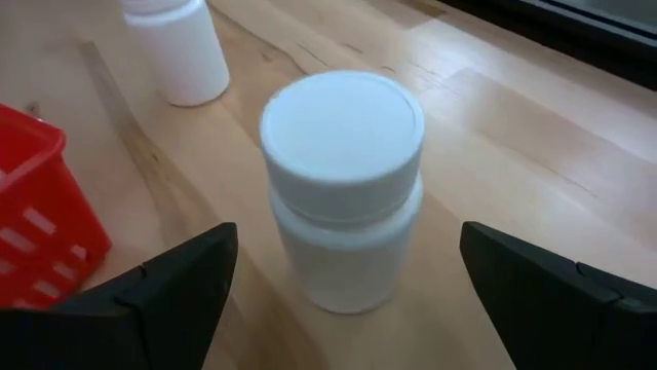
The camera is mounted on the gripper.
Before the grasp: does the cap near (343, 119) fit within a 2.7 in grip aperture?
Yes.
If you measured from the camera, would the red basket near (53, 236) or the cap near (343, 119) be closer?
The nearer one is the cap.
